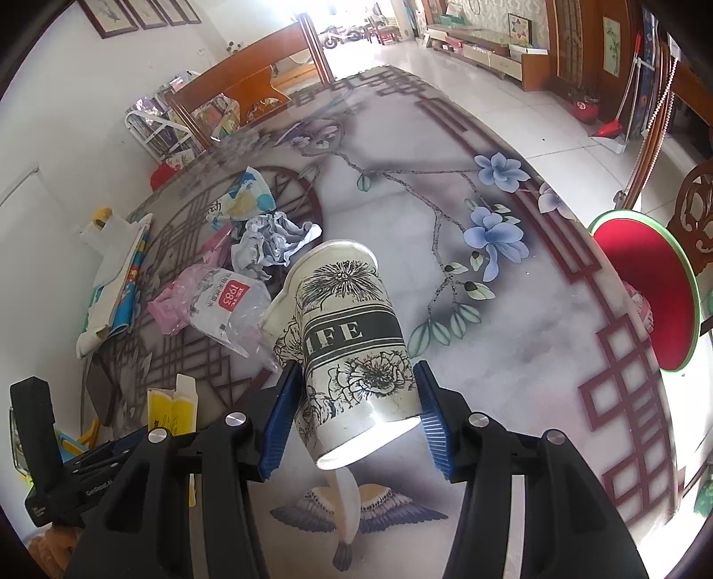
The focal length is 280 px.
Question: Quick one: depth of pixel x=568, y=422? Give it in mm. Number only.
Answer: 129

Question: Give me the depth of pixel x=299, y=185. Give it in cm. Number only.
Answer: 32.0

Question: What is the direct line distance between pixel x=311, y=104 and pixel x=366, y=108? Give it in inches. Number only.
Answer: 6.5

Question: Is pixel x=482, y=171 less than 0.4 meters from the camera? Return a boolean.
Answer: true

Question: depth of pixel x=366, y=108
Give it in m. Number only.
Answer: 0.374

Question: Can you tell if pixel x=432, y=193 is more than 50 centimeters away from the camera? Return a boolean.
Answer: false

